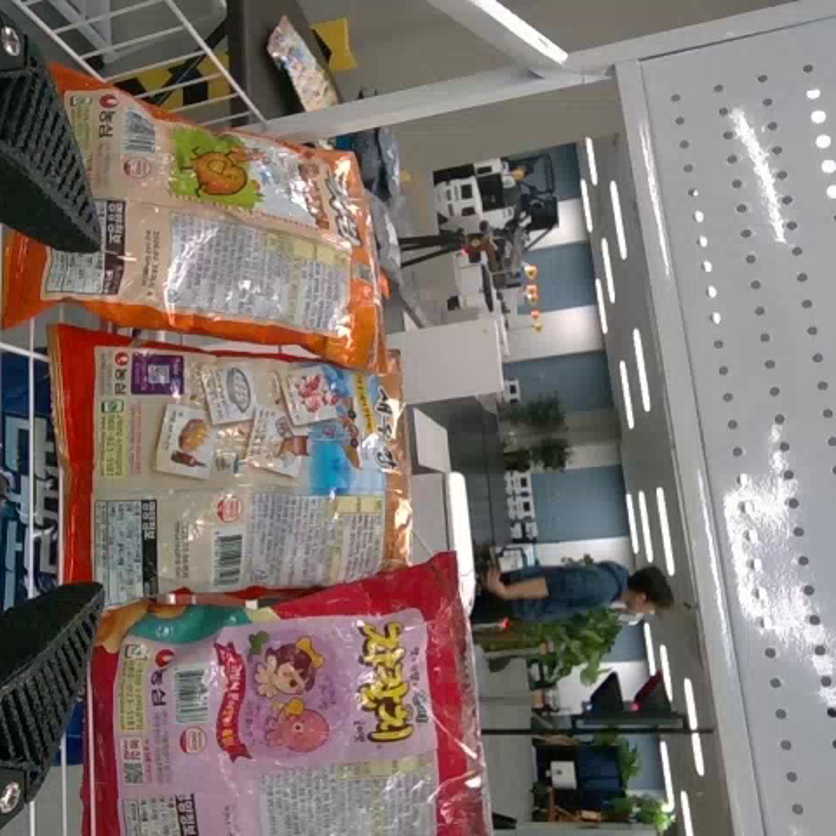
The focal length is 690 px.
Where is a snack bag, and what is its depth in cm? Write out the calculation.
Position in the image: (316, 714)
Edge pixels: (93, 694), (474, 694)
Size in the image = 474 − 93 = 381 px
True size ≈ 20.8 cm
Distance = focal length × true size / size in the image = 690 × 20.8 / 381 = 37.7 cm
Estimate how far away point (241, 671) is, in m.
0.369
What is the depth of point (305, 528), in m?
0.408
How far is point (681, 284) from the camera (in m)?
0.413
